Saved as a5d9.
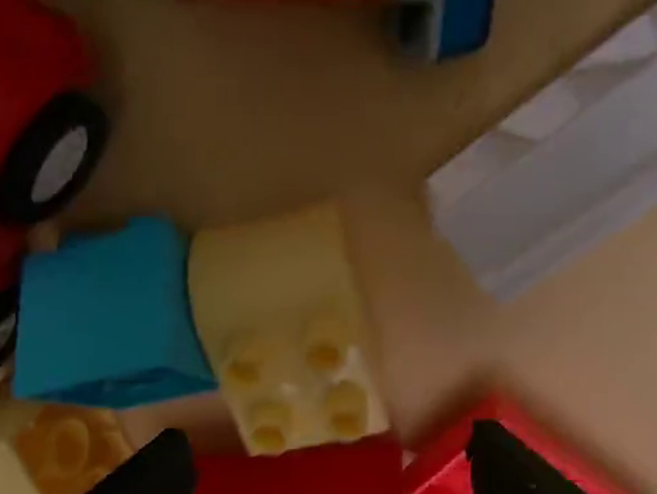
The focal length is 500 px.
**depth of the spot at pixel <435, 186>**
9.7 centimeters

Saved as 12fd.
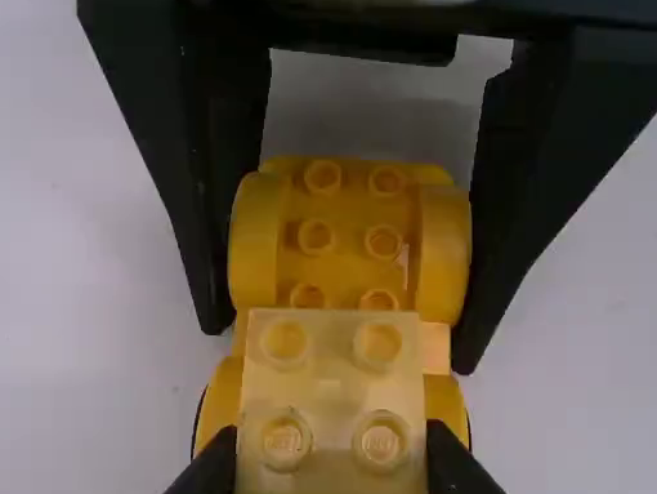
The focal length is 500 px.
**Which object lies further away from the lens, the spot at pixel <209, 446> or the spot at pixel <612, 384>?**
The spot at pixel <612, 384>

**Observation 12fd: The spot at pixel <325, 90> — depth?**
16.5 centimeters

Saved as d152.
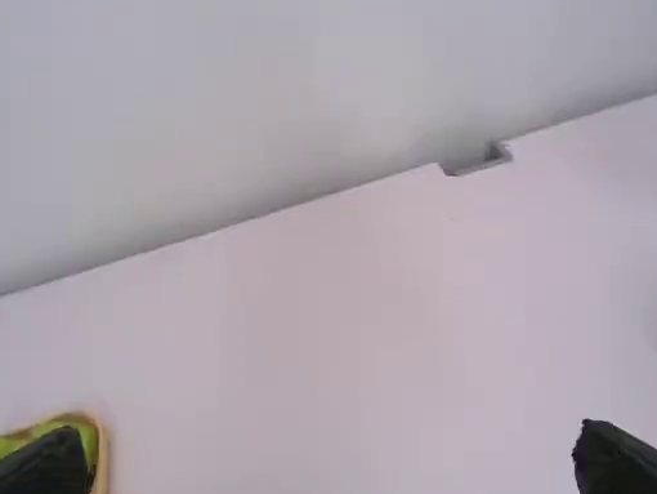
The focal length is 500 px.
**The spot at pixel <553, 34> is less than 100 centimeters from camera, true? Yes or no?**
Yes

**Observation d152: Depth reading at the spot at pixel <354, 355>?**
36.1 centimeters

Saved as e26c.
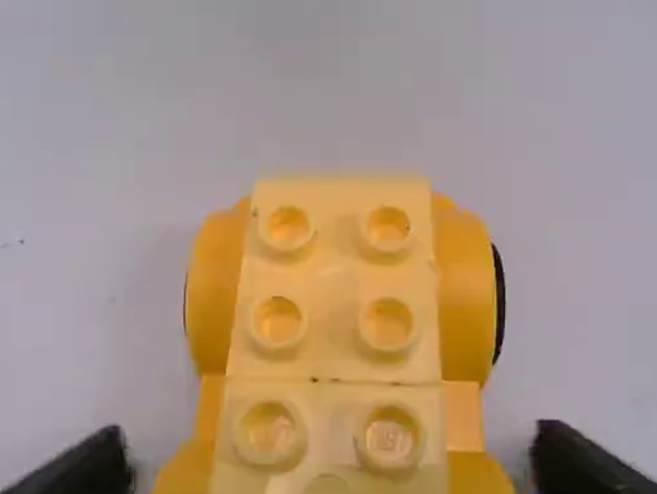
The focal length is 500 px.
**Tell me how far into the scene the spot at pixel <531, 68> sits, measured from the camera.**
15.9 centimeters

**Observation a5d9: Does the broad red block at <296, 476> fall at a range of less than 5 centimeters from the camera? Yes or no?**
No

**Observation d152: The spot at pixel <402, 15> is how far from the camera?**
42.8 centimeters

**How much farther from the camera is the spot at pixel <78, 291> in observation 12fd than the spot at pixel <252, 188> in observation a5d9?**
3.5 centimeters

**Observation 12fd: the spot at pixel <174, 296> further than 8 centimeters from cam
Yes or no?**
Yes

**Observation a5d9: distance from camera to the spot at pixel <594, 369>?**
11.9 centimeters

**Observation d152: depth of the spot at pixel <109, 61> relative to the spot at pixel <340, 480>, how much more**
9.8 centimeters

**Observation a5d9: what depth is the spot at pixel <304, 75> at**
10.1 centimeters

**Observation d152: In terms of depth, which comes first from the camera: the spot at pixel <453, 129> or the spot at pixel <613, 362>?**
The spot at pixel <613, 362>

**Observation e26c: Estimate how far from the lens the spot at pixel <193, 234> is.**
13.3 centimeters

